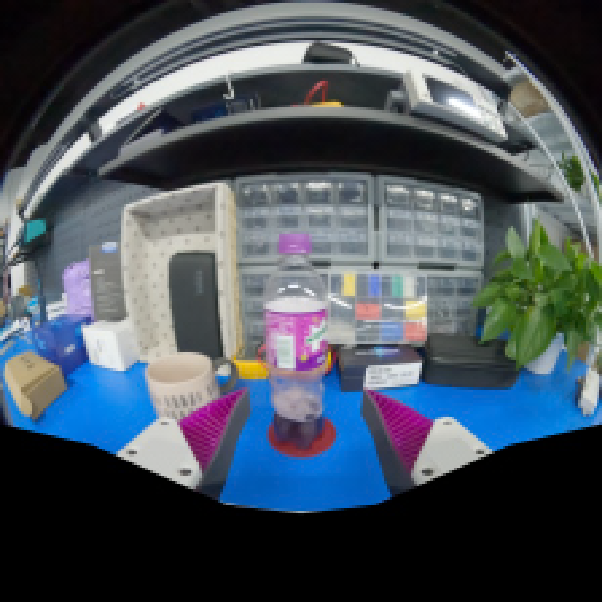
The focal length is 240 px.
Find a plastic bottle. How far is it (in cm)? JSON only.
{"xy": [296, 305], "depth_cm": 19.5}
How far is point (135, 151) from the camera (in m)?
0.288
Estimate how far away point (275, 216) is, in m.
0.438
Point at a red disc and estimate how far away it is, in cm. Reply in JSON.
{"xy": [326, 436], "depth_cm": 25.8}
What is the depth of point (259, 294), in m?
0.469
